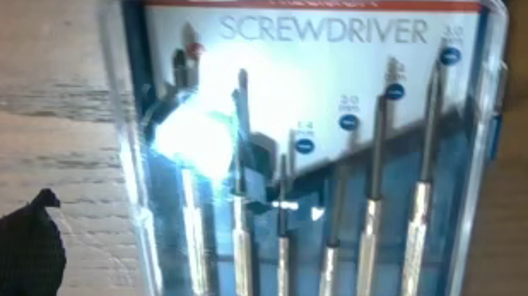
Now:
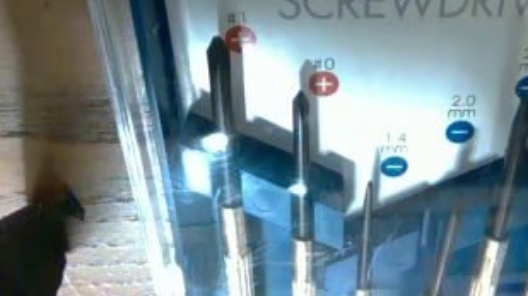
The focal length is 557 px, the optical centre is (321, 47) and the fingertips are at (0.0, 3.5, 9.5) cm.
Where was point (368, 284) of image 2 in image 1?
[286, 232]
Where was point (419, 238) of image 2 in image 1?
[321, 198]
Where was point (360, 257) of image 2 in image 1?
[279, 209]
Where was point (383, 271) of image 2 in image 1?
[296, 221]
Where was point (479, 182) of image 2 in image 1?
[360, 157]
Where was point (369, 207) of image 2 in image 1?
[287, 174]
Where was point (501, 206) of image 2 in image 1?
[374, 173]
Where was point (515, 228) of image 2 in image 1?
[385, 191]
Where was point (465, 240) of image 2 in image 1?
[352, 199]
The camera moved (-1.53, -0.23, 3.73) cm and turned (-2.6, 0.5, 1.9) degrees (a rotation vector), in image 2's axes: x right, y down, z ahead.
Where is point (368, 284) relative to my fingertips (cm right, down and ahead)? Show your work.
Same point in image 1: (286, 232)
Lens distortion: small
Corrected for the turn = (286, 232) rotated by (2.6, -0.5, -1.9) degrees = (287, 206)
Parallax in x = 287 - 368 = -81 px
Pixels from centre = 287 - 321 = -34 px
Depth = (focal length * move right - pixels from centre * move ahead) / parallax = (557 * (-1.53) - (-34) * 3.73) / (-81) = (-852.21 - (-126.82)) / (-81) = -725.39 / (-81) = 9.0 cm
Right of the camera = (x - centre x) * depth / focal length = (368 - 321) * 9.0 / 557 = 0.8 cm
Down from the camera = (y - centre y) * depth / focal length = (284 - 47) * 9.0 / 557 = 3.8 cm
Offset = (right, down, depth) - fingertips = (0.8, 3.8, 9.0) - (0.0, 3.5, 9.5) = (0.8, 0.3, -0.5) cm
Is that point where the fingertips would close? yes
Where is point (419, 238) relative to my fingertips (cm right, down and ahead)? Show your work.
Same point in image 1: (321, 198)
Lens distortion: small
Corrected for the turn = (321, 198) rotated by (2.6, -0.5, -1.9) degrees = (321, 171)
Parallax in x = 321 - 419 = -98 px
Pixels from centre = 321 - 321 = 0 px
Depth = (focal length * move right - pixels from centre * move ahead) / parallax = (557 * (-1.53) - 0 * 3.73) / (-98) = (-852.21 - 0) / (-98) = -852.21 / (-98) = 8.7 cm
Right of the camera = (x - centre x) * depth / focal length = (419 - 321) * 8.7 / 557 = 1.5 cm
Down from the camera = (y - centre y) * depth / focal length = (238 - 47) * 8.7 / 557 = 3.0 cm
Offset = (right, down, depth) - fingertips = (1.5, 3.0, 8.7) - (0.0, 3.5, 9.5) = (1.5, -0.5, -0.8) cm
Is that point where the fingertips would close? yes
